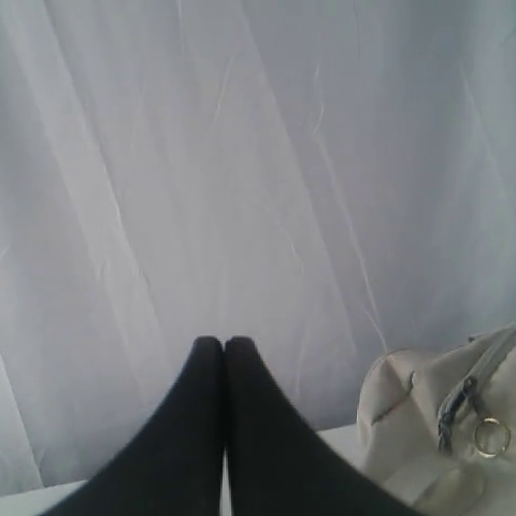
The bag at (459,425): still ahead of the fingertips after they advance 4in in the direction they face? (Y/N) Y
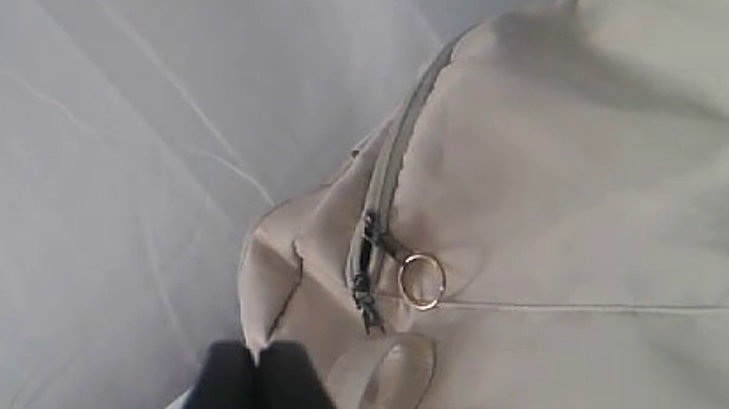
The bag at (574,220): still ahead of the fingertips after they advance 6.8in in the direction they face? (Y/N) Y
